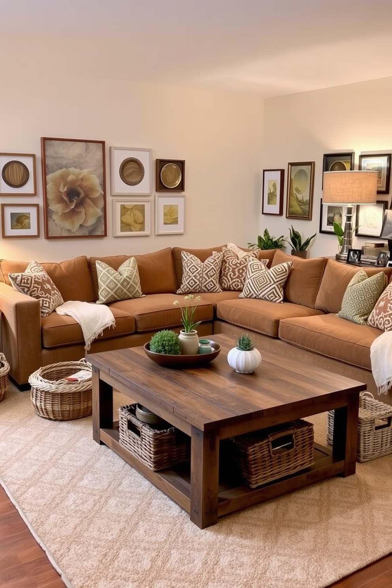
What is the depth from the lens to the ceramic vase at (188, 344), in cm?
309.0
